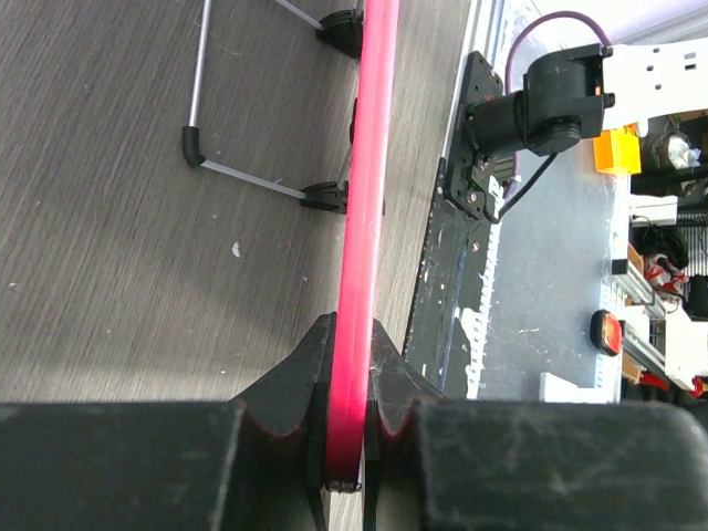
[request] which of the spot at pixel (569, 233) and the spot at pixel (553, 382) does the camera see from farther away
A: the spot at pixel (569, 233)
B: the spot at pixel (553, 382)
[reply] A
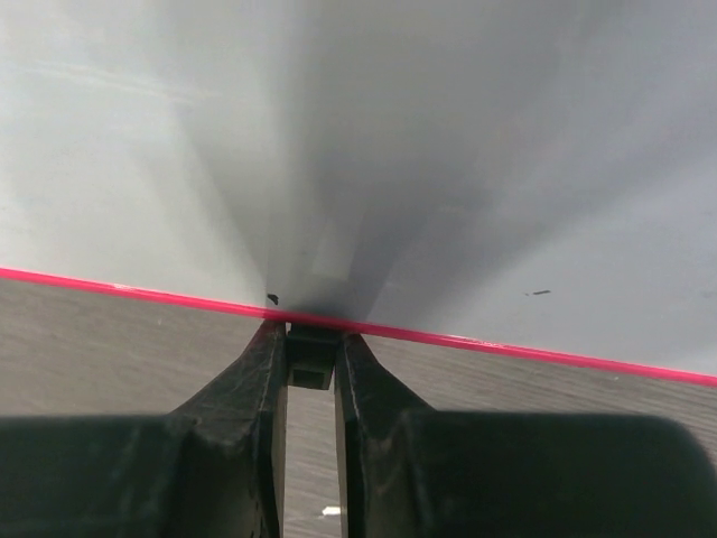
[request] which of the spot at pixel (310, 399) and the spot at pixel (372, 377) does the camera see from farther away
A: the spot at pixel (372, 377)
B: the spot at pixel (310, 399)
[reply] B
